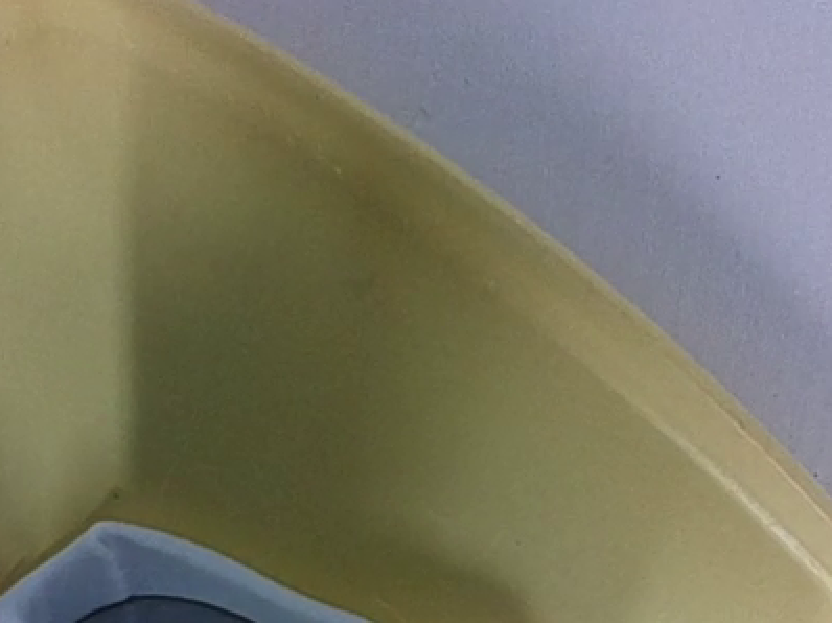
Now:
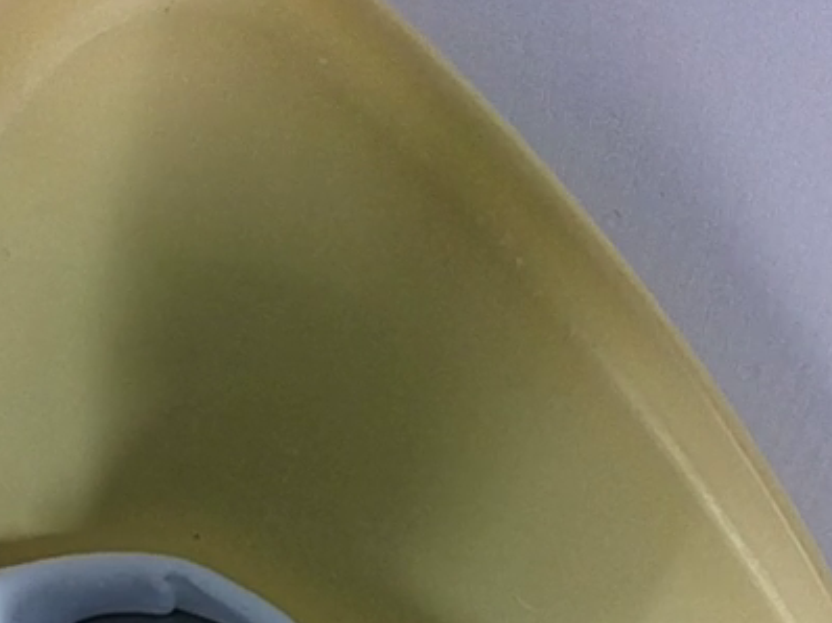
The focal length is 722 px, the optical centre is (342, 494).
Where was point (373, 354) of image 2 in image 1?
[229, 299]
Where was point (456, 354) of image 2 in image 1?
[304, 282]
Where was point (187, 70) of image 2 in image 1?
[35, 91]
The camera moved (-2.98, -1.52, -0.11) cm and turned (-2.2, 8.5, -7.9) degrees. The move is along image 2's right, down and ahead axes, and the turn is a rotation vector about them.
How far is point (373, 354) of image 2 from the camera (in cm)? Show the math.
Match in image 1: (229, 299)
Lens distortion: small
With the camera's turn undone = (229, 299) rotated by (2.2, -8.5, 7.9) degrees = (146, 240)
Parallax in x = 146 − 373 = -227 px
Pixels from centre = 146 − 342 = -196 px
Depth = (focal length × move right − pixels from centre × move ahead) ÷ parallax = (722 × (-2.98) − (-196) × (-0.11)) ÷ (-227) = (-2151.56 − 21.56) ÷ (-227) = -2173.12 ÷ (-227) = 9.6 cm
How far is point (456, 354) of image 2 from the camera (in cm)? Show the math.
Match in image 1: (304, 282)
Lens distortion: small
With the camera's turn undone = (304, 282) rotated by (2.2, -8.5, 7.9) degrees = (227, 237)
Parallax in x = 227 − 456 = -229 px
Pixels from centre = 227 − 342 = -115 px
Depth = (focal length × move right − pixels from centre × move ahead) ÷ parallax = (722 × (-2.98) − (-115) × (-0.11)) ÷ (-229) = (-2151.56 − 12.65) ÷ (-229) = -2164.21 ÷ (-229) = 9.5 cm
